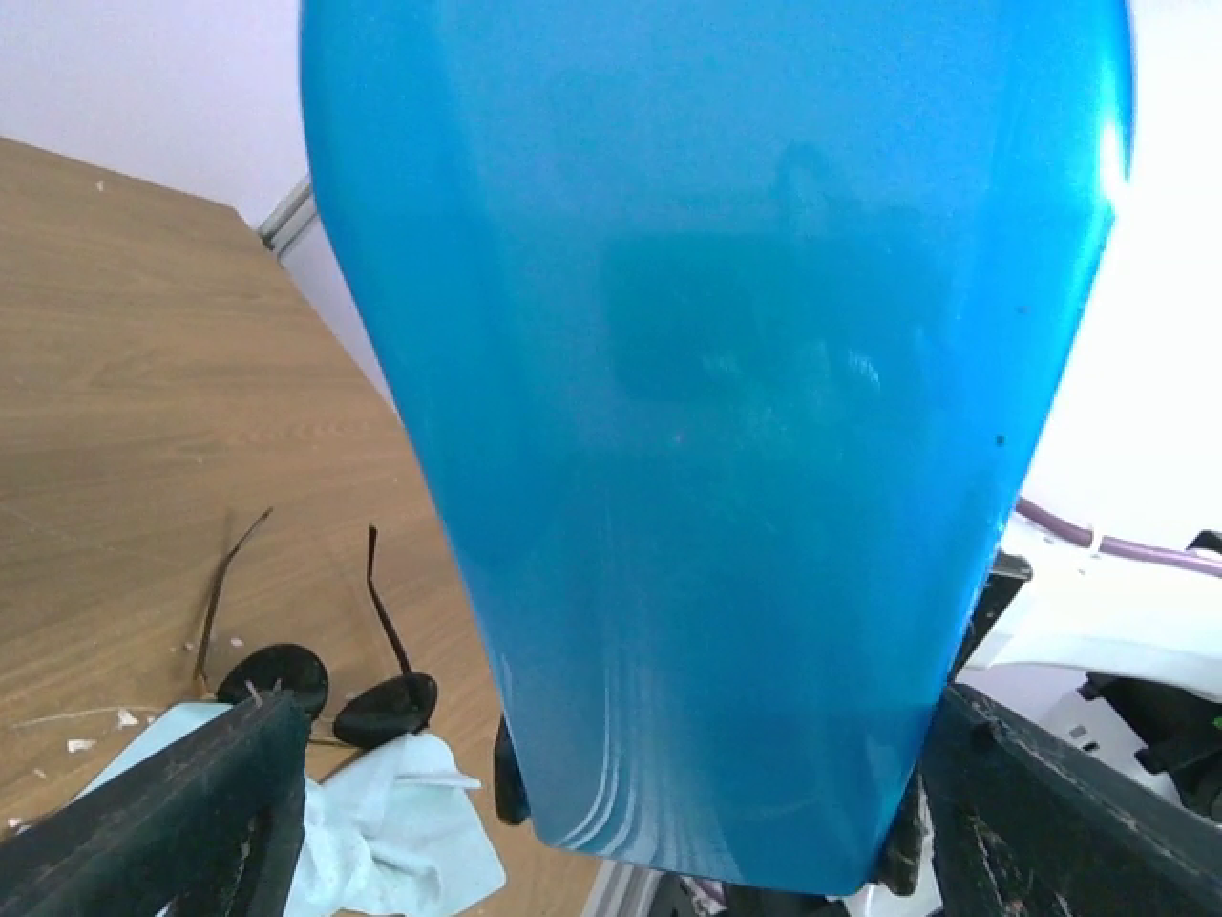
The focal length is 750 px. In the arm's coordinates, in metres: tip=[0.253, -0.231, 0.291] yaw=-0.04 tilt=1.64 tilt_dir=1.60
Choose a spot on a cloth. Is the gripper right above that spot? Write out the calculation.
Cloth: pixel (396, 841)
Spot straight below the gripper: (605, 741)
Error right in the image ≈ 0.111 m (measured parallel to the ground, though from here the point appears left of the landing spot)
Error up in the image ≈ 0.234 m (measured parallel to the ground, though from here the point appears below the landing spot)
Image right, in the arm's axes = (cos(yaw), sin(yaw)) = (cos(-0.04), sin(-0.04)) = (0.999, -0.040)
Image up, in the arm's axes = (-sin(yaw), cos(yaw)) = (0.040, 0.999)
Move = error right × image right + error up × image up = 0.111 × (0.999, -0.040) + 0.234 × (0.040, 0.999) = (0.120, 0.229) m
Goal = tip + move = (0.253, -0.231) + (0.120, 0.229) = (0.373, -0.002) m
Distance to move = √(0.120² + 0.229²) = 0.259 m
Lined up (within 0.02 m)? 0.259 ≥ 0.02, so no
